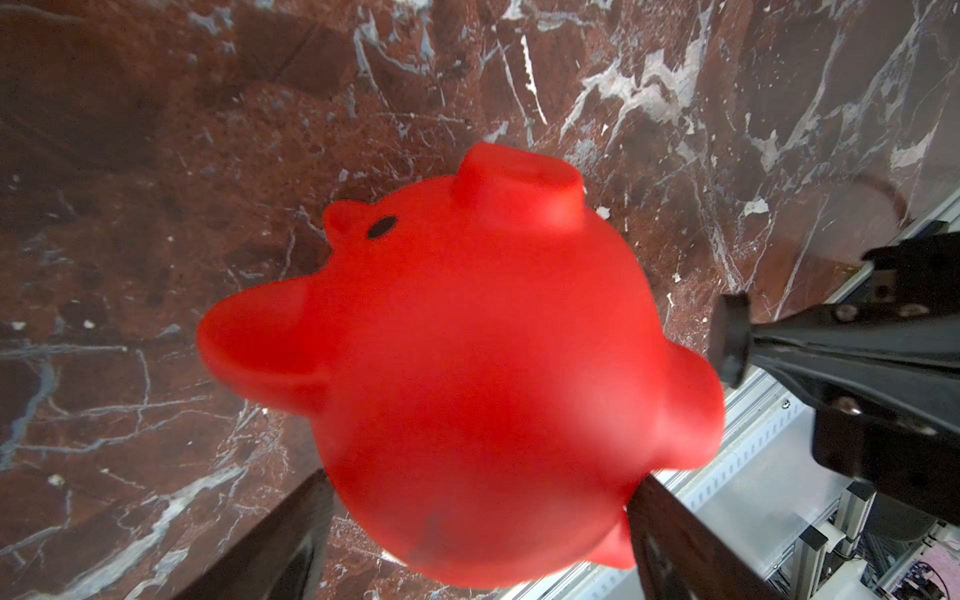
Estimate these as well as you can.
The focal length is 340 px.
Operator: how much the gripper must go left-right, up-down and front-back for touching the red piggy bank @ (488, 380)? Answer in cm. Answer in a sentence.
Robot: The fingertips will meet the red piggy bank after a gripper-frame move of 0.2 cm to the right, 4.3 cm up and 0.8 cm back.
